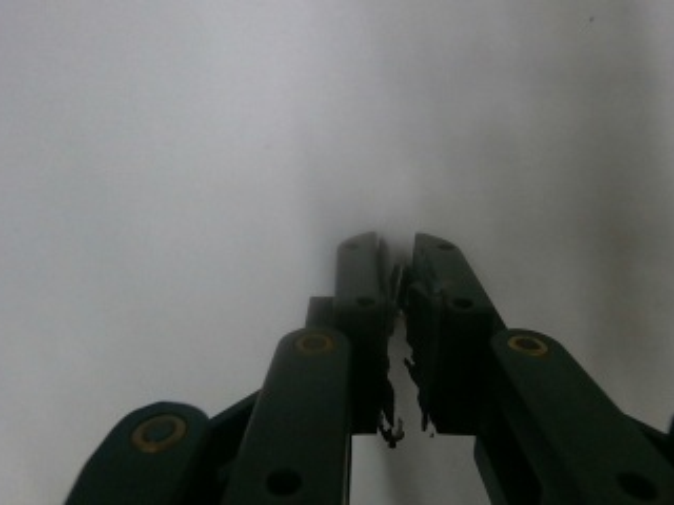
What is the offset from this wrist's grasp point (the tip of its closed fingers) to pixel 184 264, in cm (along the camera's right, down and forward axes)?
(-4.9, -0.4, 0.1)

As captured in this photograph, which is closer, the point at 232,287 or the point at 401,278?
the point at 401,278

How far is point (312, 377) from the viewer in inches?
2.60

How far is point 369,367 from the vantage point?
79 millimetres

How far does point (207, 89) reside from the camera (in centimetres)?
10.7

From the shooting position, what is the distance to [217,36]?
0.105 meters

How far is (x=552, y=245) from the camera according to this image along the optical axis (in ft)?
0.366

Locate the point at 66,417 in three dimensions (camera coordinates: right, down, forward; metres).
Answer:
(-0.070, 0.043, 0.120)

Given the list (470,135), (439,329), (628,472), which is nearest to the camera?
(628,472)

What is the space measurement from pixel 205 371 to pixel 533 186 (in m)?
0.094

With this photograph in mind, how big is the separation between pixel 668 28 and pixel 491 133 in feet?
0.153

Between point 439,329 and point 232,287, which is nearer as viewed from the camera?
point 439,329

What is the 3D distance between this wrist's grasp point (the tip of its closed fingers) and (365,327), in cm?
3.5

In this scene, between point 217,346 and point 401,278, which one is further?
point 217,346

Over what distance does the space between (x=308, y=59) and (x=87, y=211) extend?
0.210ft

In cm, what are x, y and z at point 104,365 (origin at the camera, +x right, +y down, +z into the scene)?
(-5.9, 2.9, 11.8)

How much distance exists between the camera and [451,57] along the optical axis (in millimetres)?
105

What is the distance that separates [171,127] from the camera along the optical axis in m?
0.108

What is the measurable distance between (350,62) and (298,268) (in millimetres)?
50

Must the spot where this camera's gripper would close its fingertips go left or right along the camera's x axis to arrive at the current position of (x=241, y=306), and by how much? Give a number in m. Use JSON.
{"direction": "left", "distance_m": 0.036}

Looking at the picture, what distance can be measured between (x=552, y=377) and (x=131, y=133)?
10.1cm

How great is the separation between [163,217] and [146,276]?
0.015m

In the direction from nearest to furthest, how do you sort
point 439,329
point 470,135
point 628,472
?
point 628,472, point 439,329, point 470,135

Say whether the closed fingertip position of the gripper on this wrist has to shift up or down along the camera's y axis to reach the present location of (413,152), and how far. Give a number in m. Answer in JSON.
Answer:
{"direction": "up", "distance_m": 0.030}

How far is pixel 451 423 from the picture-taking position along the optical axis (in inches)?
3.10

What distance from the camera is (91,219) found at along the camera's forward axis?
0.112 m

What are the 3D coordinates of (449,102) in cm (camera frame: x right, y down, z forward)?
(2.6, -3.5, 10.7)
